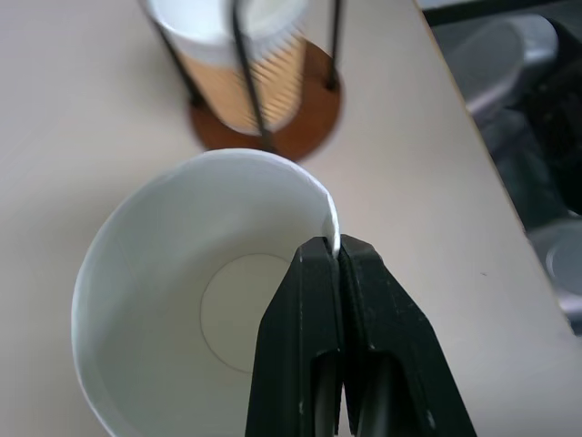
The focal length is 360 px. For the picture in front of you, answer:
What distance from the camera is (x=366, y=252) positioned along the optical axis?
0.258ft

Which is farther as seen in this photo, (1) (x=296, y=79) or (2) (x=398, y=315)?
(1) (x=296, y=79)

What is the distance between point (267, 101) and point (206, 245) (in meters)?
0.095

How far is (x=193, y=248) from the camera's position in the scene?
131mm

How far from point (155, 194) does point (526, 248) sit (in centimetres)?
20.8

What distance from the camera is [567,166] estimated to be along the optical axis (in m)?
0.315

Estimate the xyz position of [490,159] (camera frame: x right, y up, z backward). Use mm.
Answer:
(127, 39, -227)

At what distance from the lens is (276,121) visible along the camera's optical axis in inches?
8.56

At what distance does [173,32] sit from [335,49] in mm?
93

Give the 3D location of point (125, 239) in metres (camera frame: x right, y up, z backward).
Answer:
(-0.048, -0.006, -0.103)

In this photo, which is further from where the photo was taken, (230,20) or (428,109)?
(428,109)

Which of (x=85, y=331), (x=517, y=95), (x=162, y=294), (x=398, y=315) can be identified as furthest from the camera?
(x=517, y=95)

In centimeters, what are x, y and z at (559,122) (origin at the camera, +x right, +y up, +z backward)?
(24.1, 8.8, -31.7)

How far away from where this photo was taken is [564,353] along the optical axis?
19.1 centimetres

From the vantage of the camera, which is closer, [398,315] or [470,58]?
[398,315]

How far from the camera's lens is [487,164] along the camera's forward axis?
0.741ft

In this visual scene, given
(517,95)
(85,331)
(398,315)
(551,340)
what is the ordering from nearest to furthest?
(398,315) < (85,331) < (551,340) < (517,95)

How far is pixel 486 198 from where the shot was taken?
0.219m

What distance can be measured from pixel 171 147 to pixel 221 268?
0.120m

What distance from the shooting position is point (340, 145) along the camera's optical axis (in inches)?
9.24

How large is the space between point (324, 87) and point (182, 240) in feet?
0.517

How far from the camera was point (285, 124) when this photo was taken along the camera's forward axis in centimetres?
22.9

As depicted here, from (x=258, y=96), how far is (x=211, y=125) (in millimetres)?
72
